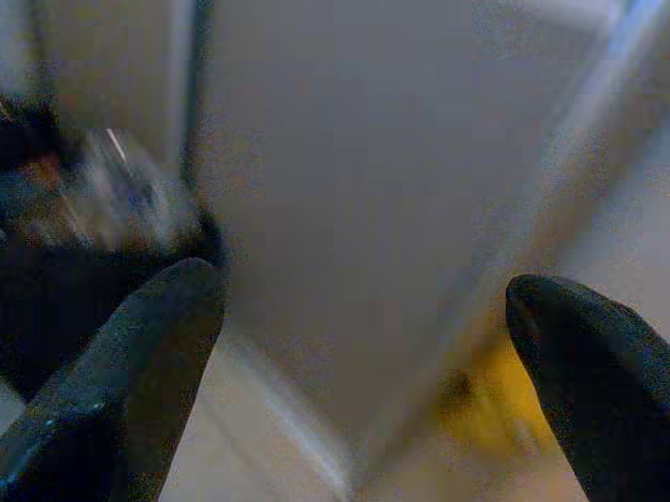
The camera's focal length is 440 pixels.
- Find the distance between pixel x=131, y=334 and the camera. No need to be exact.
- About 7 cm.
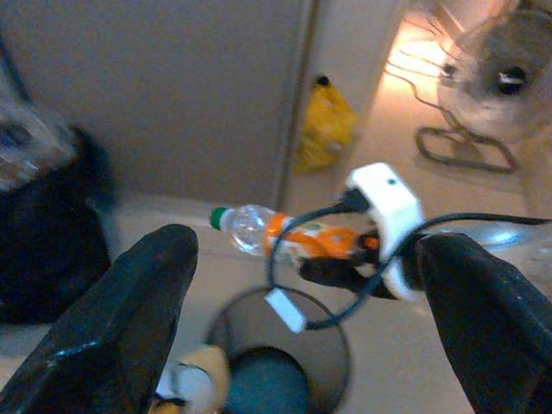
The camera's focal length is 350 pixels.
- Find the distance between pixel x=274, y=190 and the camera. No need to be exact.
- About 104 cm.
